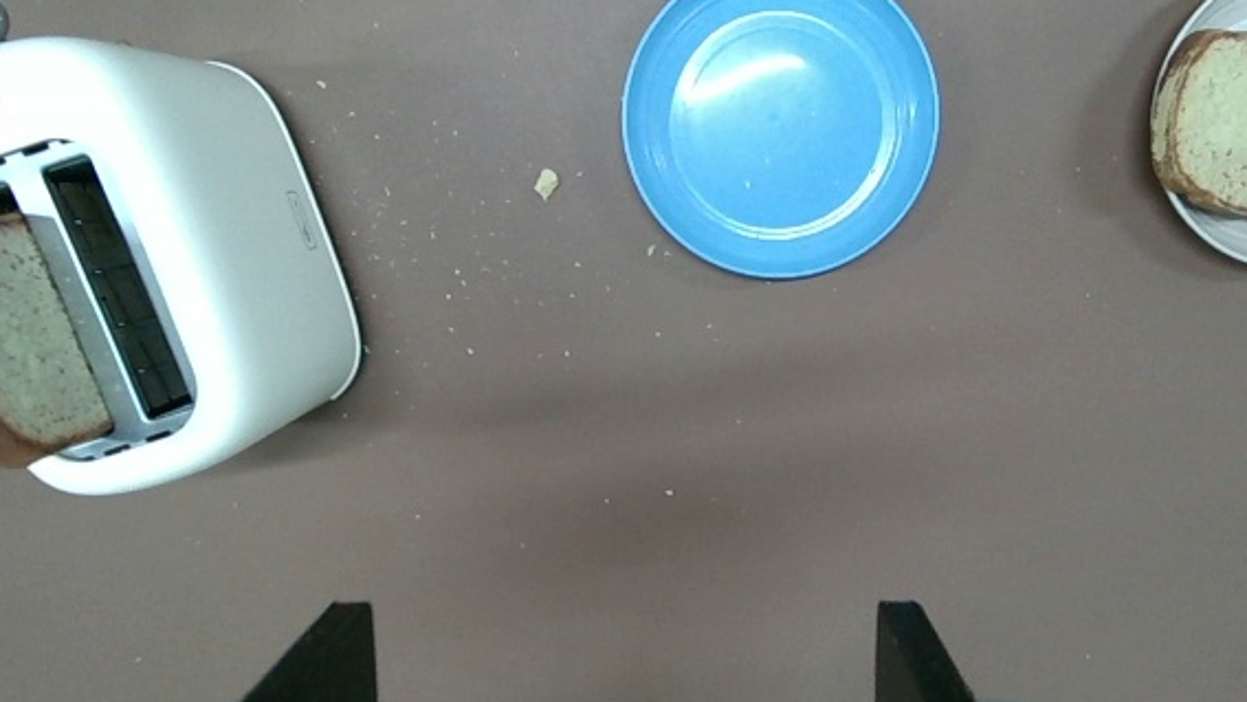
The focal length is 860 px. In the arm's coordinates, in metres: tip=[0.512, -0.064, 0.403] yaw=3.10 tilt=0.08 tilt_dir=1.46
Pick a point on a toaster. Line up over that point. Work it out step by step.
Toaster: pixel (150, 166)
Where the gripper would land: (670, 287)
Gap right in the picture ≈ -0.243 m
Gap up in the picture ≈ 0.088 m
Picture right, in the arm's axes = (cos(yaw), sin(yaw)) = (cos(3.10), sin(3.10)) = (-0.999, 0.042)
Picture up, in the arm's axes = (-sin(yaw), cos(yaw)) = (-0.042, -0.999)
Move = gap right · picture right + gap up · picture up = -0.243 · (-0.999, 0.042) + 0.088 · (-0.042, -0.999) = (0.239, -0.098) m
Goal = tip + move = (0.512, -0.064) + (0.239, -0.098) = (0.751, -0.162) m
Distance to move = √(0.239² + (-0.098)²) = 0.258 m
Lined up before the move (within 0.02 m)? 0.258 ≥ 0.02, so no
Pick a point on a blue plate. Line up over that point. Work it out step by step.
Blue plate: pixel (779, 113)
Where the gripper would land: (670, 287)
Gap right in the picture ≈ 0.071 m
Gap up in the picture ≈ 0.112 m
Picture right, in the arm's axes = (cos(yaw), sin(yaw)) = (cos(3.10), sin(3.10)) = (-0.999, 0.042)
Picture up, in the arm's axes = (-sin(yaw), cos(yaw)) = (-0.042, -0.999)
Move = gap right · picture right + gap up · picture up = 0.071 · (-0.999, 0.042) + 0.112 · (-0.042, -0.999) = (-0.076, -0.109) m
Goal = tip + move = (0.512, -0.064) + (-0.076, -0.109) = (0.436, -0.173) m
Distance to move = √((-0.076)² + (-0.109)²) = 0.133 m
Lined up before the move (within 0.02 m)? 0.133 ≥ 0.02, so no
